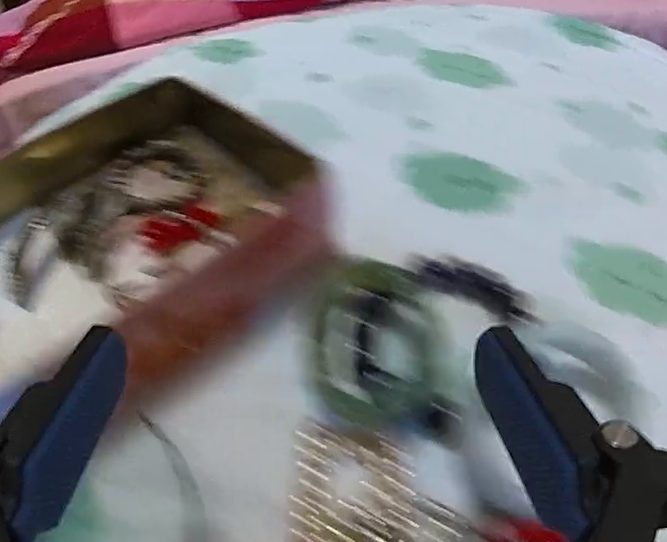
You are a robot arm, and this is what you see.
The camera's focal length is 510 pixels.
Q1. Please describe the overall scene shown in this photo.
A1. A gripper is positioned above a cloth surface on which various ornament-like items lie beside an open container of similar items. The cloth is white with green blotches, and pink and red checked fabric appears at the back. Much of the image is blurred, so several of the items cannot be identified with certainty.

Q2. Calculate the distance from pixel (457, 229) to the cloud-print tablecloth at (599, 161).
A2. ~0.103 m

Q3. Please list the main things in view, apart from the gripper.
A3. In view are an open box holding small items, a green ring-shaped bangle, a dark beaded-looking item, a whitish ring-shaped item, a sparkling gold-coloured item and a patterned cloth.

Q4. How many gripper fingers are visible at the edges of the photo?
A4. Two gripper fingers are visible.

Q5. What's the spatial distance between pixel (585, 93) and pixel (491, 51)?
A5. ~0.082 m

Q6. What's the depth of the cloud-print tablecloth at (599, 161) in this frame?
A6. ~0.256 m

